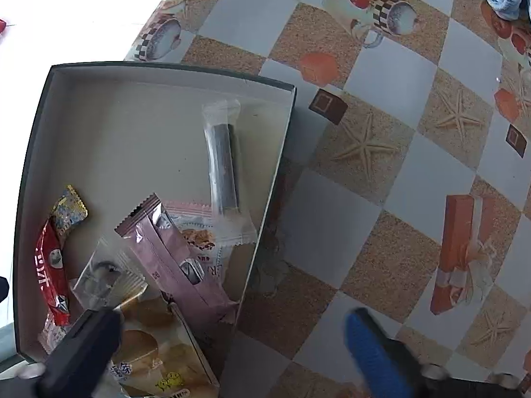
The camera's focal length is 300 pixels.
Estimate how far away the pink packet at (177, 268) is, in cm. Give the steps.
True span ≈ 9.2 cm
Endpoints: (133, 210), (218, 321)
Span in the image = √((218 − 133)² + (321 − 210)²) = 140 px
Depth = focal length × true span ÷ span in the image = 300 × 9.2 ÷ 140 = 19.7 cm
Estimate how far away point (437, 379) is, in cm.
6.3
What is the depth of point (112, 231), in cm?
22.6
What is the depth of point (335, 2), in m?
0.18
